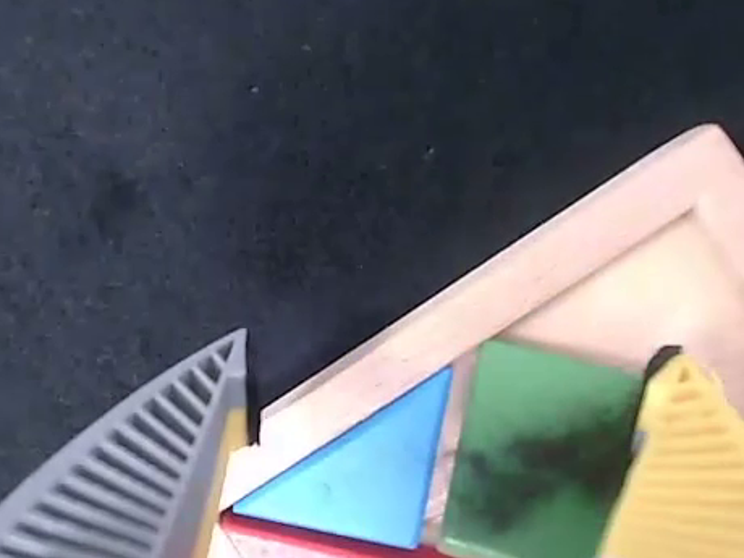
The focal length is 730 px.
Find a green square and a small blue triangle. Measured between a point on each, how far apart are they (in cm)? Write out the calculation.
Green square: at (537, 453), depth ≈ 12.7 cm
Small blue triangle: at (361, 465), depth ≈ 13.2 cm
Offset across the image ≈ 3.0 cm
Depth offset = 13.2 - 12.7 = 0.5 cm
Distance = √(offset across the image² + depth offset²) = √(3.0² + 0.5²) = 3.0 cm
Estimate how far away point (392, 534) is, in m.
0.133
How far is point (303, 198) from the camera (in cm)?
13.0
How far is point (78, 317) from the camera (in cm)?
13.6
